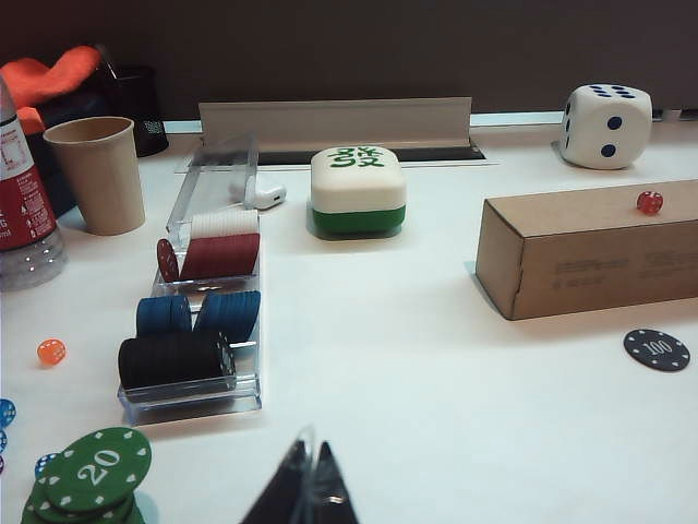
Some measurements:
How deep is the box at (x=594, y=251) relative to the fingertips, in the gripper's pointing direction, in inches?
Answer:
9.2 inches
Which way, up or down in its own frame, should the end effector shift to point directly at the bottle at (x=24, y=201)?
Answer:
Down
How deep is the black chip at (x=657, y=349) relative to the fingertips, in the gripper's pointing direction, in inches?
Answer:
7.6 inches
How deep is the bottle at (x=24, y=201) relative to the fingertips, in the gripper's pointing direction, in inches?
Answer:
10.9 inches
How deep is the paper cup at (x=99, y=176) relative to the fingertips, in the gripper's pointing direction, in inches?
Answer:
13.8 inches
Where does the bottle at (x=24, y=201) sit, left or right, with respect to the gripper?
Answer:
Left
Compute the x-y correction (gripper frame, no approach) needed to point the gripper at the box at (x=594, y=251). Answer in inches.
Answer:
Right by 6.6 inches / down by 3.0 inches
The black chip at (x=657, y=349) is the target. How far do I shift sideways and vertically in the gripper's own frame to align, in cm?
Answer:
Right by 20.2 centimetres / down by 12.7 centimetres
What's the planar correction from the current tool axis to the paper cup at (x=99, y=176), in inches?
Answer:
Left by 8.7 inches / down by 2.6 inches
